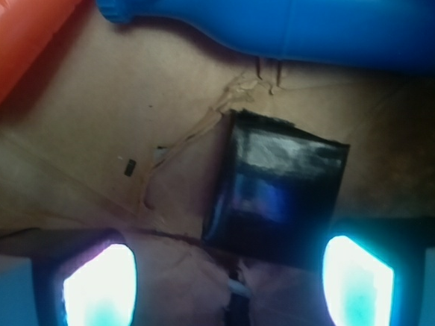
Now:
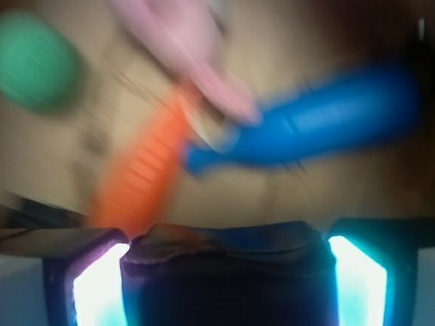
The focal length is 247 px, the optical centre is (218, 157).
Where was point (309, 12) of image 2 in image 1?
out of view
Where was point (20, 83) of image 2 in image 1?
out of view
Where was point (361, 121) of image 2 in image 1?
[407, 30]
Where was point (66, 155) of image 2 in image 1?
out of view
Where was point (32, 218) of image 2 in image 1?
out of view
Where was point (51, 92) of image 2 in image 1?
out of view
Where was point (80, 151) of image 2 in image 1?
out of view
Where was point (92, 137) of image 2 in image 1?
out of view
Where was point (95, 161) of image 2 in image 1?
out of view
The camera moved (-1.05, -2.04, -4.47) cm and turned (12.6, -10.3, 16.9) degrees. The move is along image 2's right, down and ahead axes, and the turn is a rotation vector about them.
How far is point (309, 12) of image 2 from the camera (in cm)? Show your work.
Same point in image 1: out of view, so can't triangulate
Depth by eye ≈ 13.1 cm
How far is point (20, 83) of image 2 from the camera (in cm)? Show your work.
Same point in image 1: out of view, so can't triangulate
Depth by eye ≈ 10.0 cm
